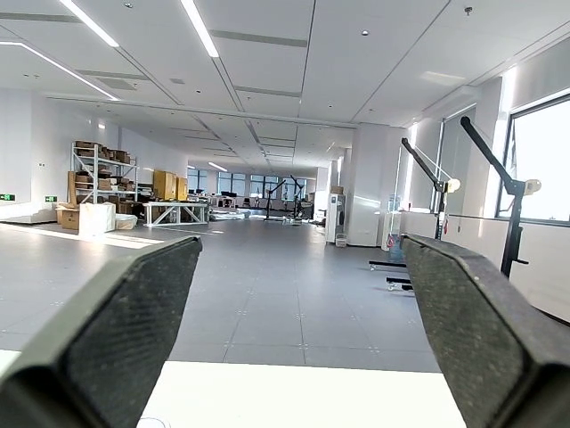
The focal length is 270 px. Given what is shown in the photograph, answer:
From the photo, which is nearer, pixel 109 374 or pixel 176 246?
pixel 109 374

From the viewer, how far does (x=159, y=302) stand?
0.075m

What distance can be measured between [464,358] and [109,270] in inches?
3.49

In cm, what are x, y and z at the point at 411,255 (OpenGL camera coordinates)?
(3.9, -0.9, -9.1)

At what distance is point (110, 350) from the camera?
6.0cm

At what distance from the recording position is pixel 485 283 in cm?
6.1

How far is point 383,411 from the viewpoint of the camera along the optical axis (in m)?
0.327

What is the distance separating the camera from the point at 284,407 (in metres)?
0.321

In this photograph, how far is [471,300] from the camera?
6.3 cm

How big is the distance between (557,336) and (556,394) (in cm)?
1.2

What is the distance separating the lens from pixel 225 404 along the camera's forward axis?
318mm

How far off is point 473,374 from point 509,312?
0.019 m

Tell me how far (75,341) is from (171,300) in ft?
0.104

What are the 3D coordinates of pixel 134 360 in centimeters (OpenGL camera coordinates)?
(-4.1, -3.3, -6.8)

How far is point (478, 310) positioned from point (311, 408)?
32.7 cm

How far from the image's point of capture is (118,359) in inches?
2.44

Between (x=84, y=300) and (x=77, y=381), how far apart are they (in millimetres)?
16

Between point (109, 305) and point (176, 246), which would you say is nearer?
point (109, 305)

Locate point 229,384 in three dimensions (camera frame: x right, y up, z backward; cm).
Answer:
(-8.7, -20.4, -35.1)

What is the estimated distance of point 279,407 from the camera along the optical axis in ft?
1.055
